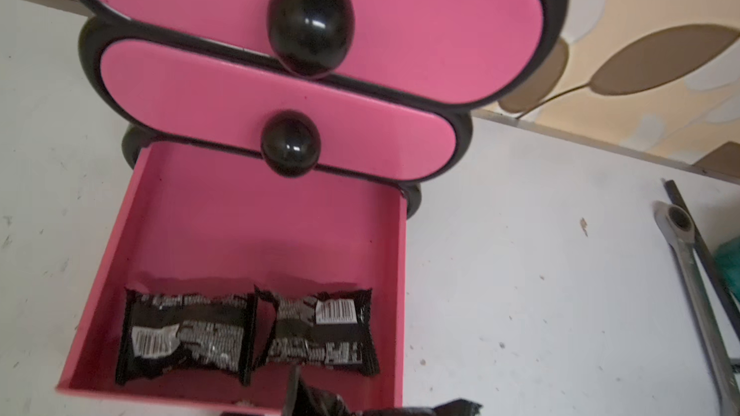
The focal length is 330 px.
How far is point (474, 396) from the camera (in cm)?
23.8
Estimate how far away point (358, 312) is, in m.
0.216
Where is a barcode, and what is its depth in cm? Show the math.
Location: (335, 311)
Endpoints: (315, 312), (355, 311)
Apparent span = √((355 − 315)² + (312 − 311)²) = 40 px
Actual span ≈ 2.6 cm
Distance = focal length × actual span ÷ apparent span = 330 × 2.6 ÷ 40 = 21.4 cm
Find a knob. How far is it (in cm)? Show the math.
Location: (309, 5)
Endpoints: (268, 18), (353, 26)
Apparent span = √((353 − 268)² + (26 − 18)²) = 85 px
Actual span ≈ 2.9 cm
Distance = focal length × actual span ÷ apparent span = 330 × 2.9 ÷ 85 = 11.3 cm
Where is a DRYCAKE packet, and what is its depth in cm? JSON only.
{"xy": [186, 330], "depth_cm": 17.7}
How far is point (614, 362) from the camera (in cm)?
27.7
